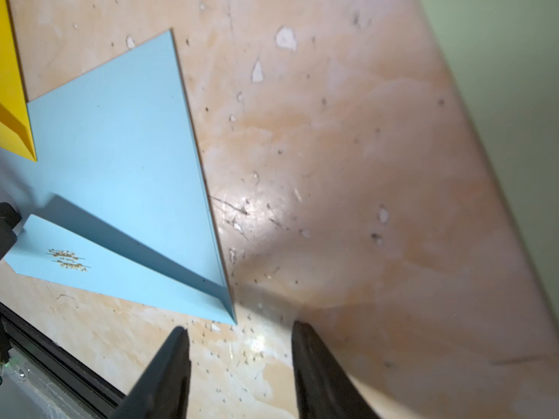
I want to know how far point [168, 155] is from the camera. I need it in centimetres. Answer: 9.7 centimetres.
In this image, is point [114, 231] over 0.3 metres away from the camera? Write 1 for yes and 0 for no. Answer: 0
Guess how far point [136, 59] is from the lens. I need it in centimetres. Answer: 8.7 centimetres.
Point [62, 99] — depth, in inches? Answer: 4.2 inches.
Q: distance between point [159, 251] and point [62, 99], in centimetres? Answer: 8.4 centimetres.
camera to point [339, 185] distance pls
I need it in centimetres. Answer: 7.9 centimetres.
